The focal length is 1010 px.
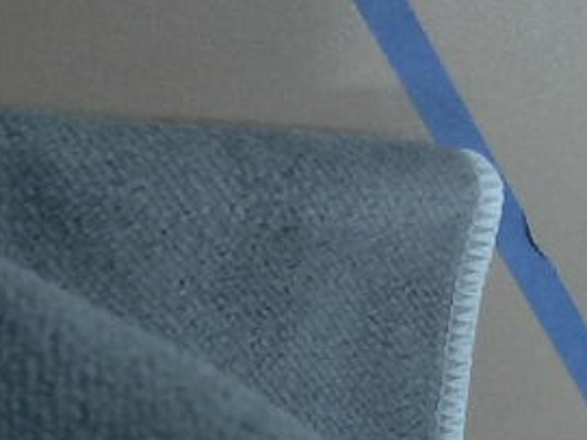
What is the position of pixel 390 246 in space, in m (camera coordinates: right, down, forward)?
(0.020, 0.005, 0.203)

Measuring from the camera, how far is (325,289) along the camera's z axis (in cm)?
20.0

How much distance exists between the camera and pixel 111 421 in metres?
0.156

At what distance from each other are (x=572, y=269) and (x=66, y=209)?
0.127 meters

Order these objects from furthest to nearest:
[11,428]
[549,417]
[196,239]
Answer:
[549,417], [196,239], [11,428]

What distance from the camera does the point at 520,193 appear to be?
22.8 centimetres

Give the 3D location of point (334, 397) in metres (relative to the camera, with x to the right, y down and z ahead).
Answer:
(0.008, 0.035, 0.206)

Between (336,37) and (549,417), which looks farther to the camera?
(549,417)

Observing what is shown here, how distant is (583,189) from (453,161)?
46mm

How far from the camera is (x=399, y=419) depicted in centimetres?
21.3

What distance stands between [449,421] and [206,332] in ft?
0.200

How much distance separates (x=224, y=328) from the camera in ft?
0.631

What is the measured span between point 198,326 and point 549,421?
106 mm

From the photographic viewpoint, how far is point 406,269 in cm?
20.6

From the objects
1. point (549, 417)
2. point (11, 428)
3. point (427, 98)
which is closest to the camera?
point (11, 428)

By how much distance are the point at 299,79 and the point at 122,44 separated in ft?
0.119

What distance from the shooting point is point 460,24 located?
20.8cm

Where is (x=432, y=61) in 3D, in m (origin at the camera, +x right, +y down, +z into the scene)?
(0.029, -0.033, 0.208)

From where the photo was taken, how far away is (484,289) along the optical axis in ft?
0.757

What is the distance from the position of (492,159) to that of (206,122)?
6.9 centimetres

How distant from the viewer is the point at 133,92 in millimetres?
181

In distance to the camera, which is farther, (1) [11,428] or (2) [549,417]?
(2) [549,417]
